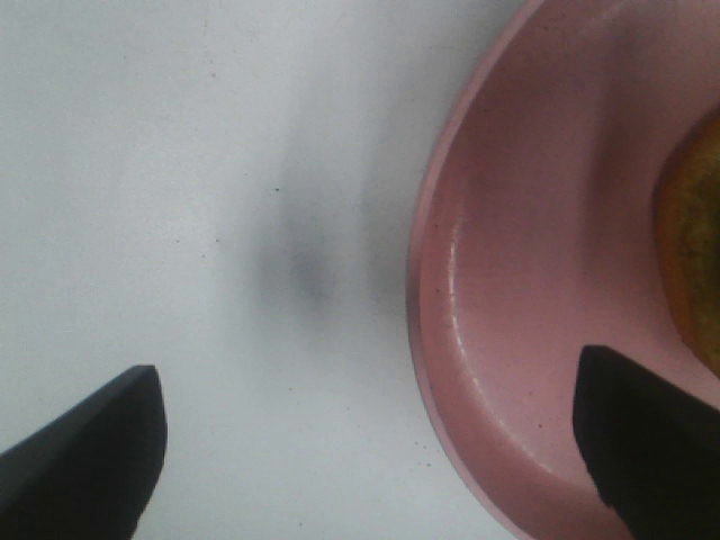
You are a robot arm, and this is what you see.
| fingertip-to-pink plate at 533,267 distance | 82 mm |
